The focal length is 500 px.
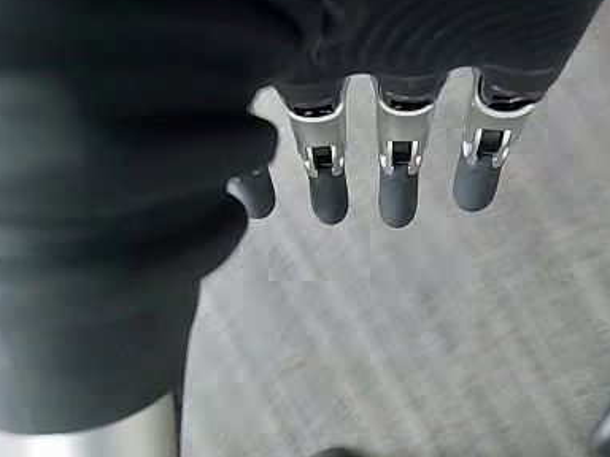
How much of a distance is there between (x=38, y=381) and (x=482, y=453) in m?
0.563

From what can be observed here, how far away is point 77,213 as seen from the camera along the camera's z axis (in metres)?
0.050

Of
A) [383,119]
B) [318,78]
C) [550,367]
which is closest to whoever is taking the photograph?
[318,78]

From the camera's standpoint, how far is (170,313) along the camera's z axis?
6.3 cm

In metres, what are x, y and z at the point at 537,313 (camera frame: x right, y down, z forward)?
(0.257, 0.094, 0.526)

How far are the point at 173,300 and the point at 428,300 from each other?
512 millimetres

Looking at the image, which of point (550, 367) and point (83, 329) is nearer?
point (83, 329)

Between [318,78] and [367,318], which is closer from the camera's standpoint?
[318,78]

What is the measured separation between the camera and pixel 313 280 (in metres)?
0.567

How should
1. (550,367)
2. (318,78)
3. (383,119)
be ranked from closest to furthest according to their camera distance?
(318,78), (383,119), (550,367)

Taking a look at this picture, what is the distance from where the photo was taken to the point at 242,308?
0.578 m

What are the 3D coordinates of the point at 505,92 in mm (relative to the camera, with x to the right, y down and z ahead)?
(46, -30, 114)

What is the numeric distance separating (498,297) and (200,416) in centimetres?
36.6

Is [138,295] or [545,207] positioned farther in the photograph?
[545,207]

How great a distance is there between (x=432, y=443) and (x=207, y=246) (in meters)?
0.543

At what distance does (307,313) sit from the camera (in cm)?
56.4

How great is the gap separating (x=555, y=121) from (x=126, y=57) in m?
0.581

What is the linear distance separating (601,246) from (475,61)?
1.731ft

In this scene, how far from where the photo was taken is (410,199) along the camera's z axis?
201 millimetres

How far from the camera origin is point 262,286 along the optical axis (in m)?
0.577

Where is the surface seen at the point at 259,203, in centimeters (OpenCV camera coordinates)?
(-1.4, -0.7, 16.3)

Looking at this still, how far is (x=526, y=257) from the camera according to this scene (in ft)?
1.750

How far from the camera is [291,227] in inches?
22.77
